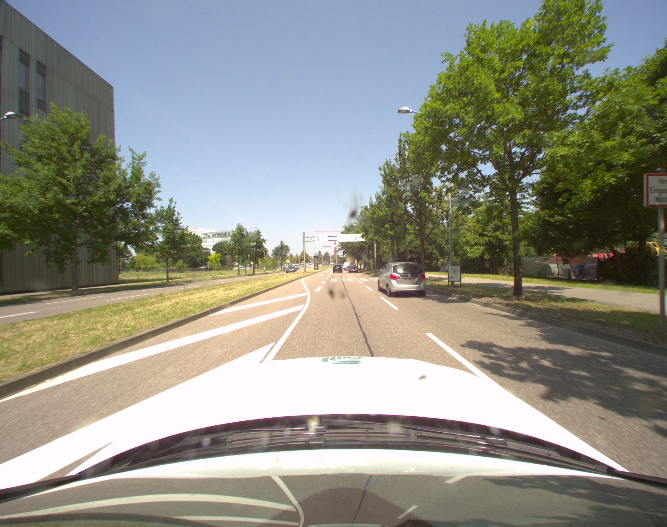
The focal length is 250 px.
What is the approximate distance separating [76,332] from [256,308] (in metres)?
4.46

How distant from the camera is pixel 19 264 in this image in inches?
817

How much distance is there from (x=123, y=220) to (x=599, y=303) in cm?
2801

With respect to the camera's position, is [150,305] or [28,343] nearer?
[28,343]

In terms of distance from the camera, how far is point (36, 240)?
15875 mm

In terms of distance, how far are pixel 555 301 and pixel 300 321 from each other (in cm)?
828

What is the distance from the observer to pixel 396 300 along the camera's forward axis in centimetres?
1023

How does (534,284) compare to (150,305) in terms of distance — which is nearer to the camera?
(150,305)

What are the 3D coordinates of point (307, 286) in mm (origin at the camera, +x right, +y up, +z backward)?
(-2202, -1728, -18019)

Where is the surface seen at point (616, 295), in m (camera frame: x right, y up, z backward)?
(9.80, -1.15, -8.78)

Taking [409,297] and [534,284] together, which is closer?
[409,297]

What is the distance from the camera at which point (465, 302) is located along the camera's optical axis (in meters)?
9.42

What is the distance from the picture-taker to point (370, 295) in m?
12.4

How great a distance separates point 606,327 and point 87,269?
1509 inches

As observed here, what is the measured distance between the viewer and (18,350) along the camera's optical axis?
13.8ft

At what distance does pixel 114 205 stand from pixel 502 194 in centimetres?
2798

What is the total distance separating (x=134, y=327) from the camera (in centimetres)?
556

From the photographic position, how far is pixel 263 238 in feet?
199

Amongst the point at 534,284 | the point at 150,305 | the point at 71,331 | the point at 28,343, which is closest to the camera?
the point at 28,343

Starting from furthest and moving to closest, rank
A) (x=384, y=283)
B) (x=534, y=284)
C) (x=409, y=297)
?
1. (x=534, y=284)
2. (x=384, y=283)
3. (x=409, y=297)

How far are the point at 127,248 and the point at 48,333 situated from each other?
74.7 feet

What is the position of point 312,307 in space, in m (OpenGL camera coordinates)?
(-0.91, -1.60, -8.92)

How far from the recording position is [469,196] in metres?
11.8
